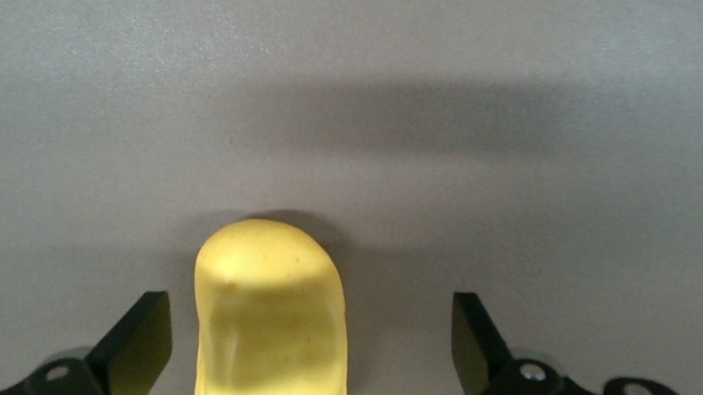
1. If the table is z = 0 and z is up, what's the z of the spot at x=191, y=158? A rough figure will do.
0 centimetres.
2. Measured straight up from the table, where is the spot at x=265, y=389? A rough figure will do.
4 centimetres.
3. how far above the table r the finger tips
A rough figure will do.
3 centimetres.
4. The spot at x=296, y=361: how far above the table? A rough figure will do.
4 centimetres.
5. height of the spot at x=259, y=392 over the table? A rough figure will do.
4 centimetres.
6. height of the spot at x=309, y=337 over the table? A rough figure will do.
4 centimetres.
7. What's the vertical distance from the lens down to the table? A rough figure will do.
18 centimetres.
